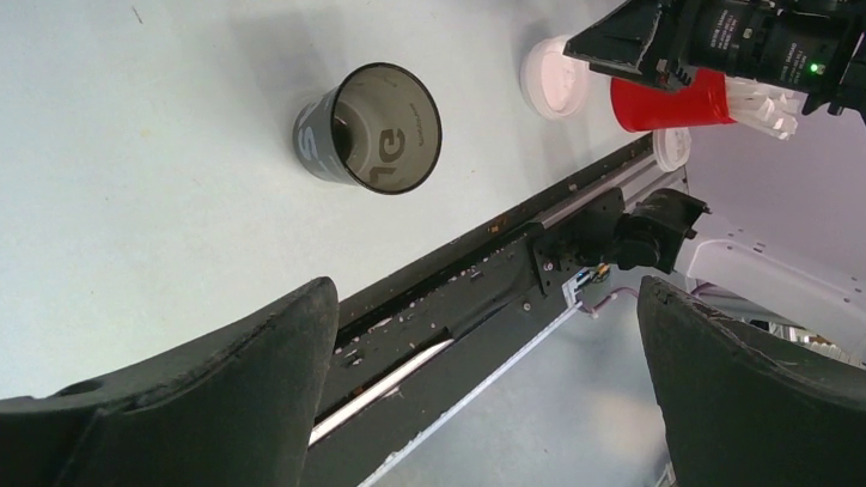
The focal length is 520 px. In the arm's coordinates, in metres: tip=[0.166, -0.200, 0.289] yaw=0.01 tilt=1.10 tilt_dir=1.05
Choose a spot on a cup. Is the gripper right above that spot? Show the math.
Cup: at (367, 133)
Going straight down, the gripper lands at: (198, 248)
Gap right in the image ≈ 0.124 m
Gap up in the image ≈ 0.091 m
Image right, in the arm's axes = (cos(yaw), sin(yaw)) = (cos(0.01), sin(0.01)) = (1.000, 0.010)
Image up, in the arm's axes = (-sin(yaw), cos(yaw)) = (-0.010, 1.000)
Move = gap right × image right + gap up × image up = 0.124 × (1.000, 0.010) + 0.091 × (-0.010, 1.000) = (0.123, 0.092) m
Target = tip + move = (0.166, -0.200) + (0.123, 0.092) = (0.289, -0.108) m
Distance to move = √(0.123² + 0.092²) = 0.154 m
Lined up (within 0.02 m)? 0.154 ≥ 0.02, so no
